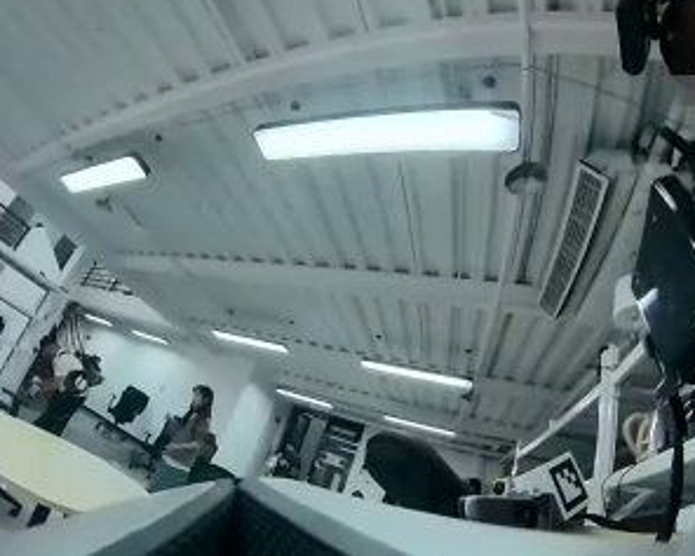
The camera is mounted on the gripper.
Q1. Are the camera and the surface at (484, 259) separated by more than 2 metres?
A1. yes

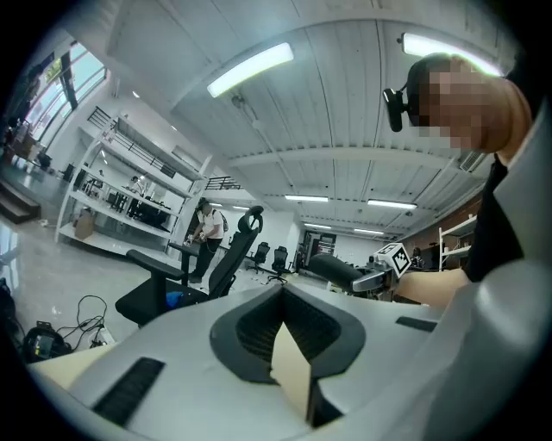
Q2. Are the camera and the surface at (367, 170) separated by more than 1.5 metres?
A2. yes

